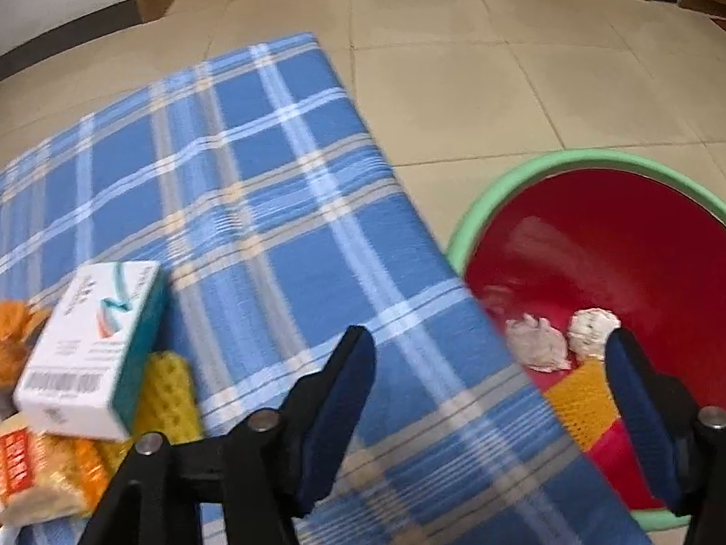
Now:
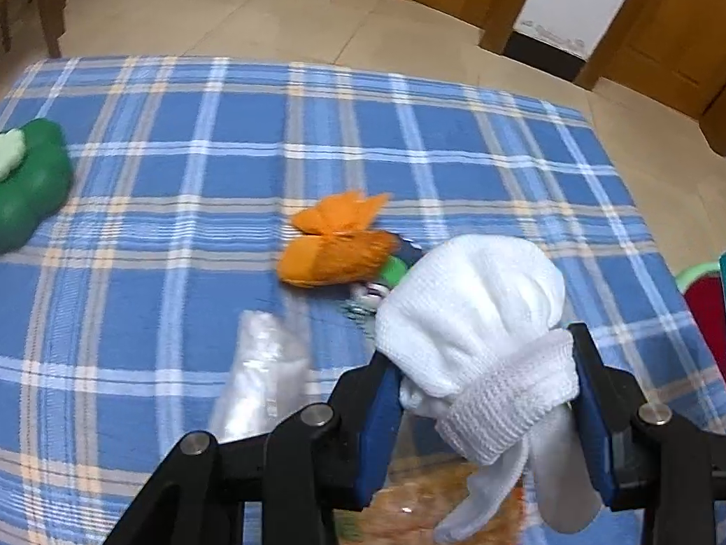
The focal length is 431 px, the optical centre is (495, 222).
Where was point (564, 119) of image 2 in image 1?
[276, 55]
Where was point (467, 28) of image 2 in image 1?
out of view
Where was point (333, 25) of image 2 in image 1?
[194, 33]
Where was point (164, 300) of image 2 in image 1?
out of view
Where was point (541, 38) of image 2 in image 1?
out of view
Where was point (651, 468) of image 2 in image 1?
on the gripper
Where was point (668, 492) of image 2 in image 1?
on the gripper
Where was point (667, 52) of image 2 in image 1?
out of view
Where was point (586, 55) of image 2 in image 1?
out of view
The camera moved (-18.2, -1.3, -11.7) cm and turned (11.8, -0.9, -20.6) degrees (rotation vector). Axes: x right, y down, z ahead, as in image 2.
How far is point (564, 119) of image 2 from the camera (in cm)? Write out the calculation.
Same point in image 1: (276, 55)
Lens distortion: too large to triangulate
Depth ≈ 41.7 cm
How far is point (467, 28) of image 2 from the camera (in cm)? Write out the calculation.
Same point in image 1: out of view, so can't triangulate
Depth ≈ 180.5 cm
